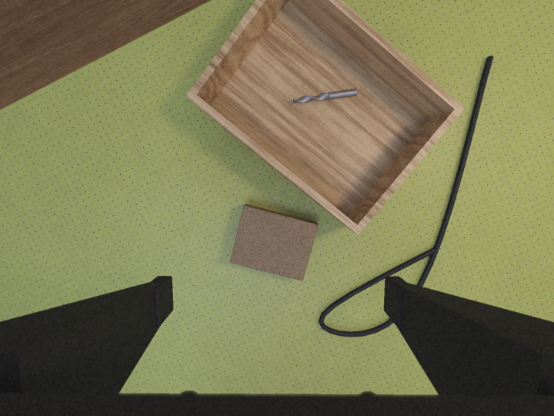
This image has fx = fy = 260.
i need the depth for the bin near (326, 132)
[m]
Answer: About 0.330 m
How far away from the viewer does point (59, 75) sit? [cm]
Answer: About 108.3 cm
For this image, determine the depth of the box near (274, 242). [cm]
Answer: About 32.4 cm
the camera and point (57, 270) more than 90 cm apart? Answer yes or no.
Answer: No
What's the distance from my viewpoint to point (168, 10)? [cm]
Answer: About 105.6 cm
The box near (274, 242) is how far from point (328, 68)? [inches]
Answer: About 8.9 in
